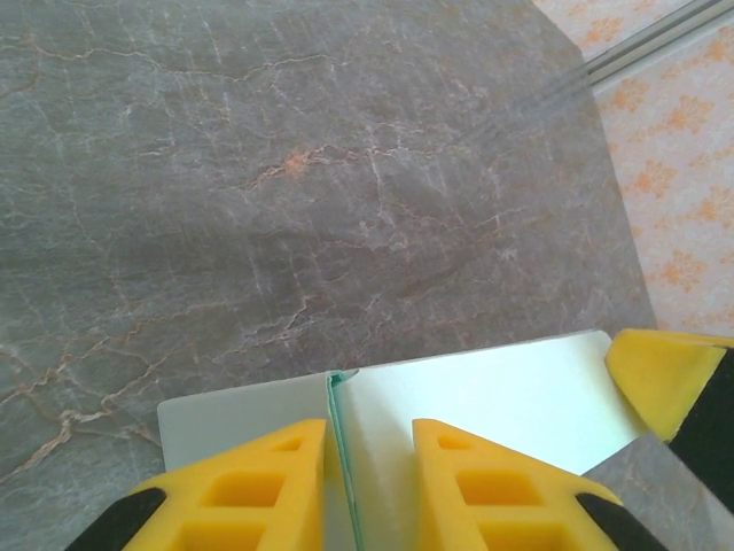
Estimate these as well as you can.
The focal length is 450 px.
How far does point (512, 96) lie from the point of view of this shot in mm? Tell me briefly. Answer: Roughly 457 millimetres from the viewpoint.
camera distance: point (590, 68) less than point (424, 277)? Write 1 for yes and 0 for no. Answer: 0
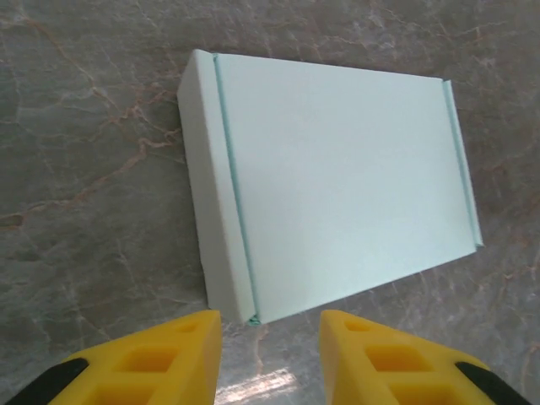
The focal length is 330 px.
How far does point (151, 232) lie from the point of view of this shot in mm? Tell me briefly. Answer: Roughly 145 millimetres from the viewpoint.
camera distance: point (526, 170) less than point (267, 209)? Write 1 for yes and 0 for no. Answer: 0
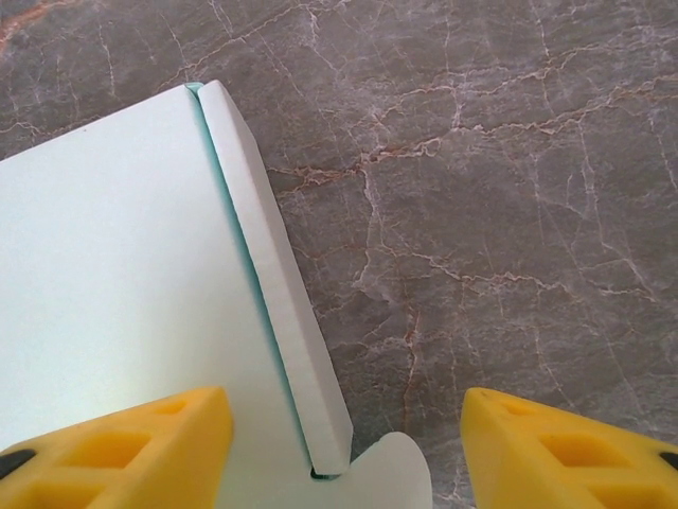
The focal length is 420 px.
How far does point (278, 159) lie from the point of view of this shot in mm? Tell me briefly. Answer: Roughly 145 millimetres from the viewpoint.
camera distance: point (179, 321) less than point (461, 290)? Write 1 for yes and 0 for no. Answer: 1
